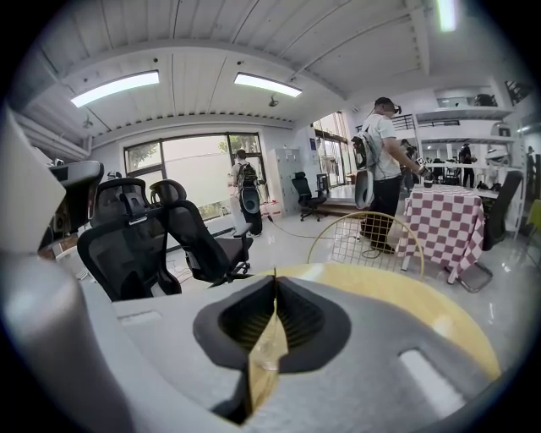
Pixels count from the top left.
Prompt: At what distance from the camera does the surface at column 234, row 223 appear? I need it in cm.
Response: Depth: 309.4 cm.

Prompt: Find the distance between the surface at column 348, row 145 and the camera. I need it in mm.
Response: Close to 5651 mm.

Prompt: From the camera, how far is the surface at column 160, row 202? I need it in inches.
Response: 25.9 in or so.

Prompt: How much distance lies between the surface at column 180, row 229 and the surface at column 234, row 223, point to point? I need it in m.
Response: Around 2.423 m, point to point.

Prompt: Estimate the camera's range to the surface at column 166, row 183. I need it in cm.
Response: Depth: 62.9 cm.

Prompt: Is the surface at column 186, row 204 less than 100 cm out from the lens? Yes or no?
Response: Yes.

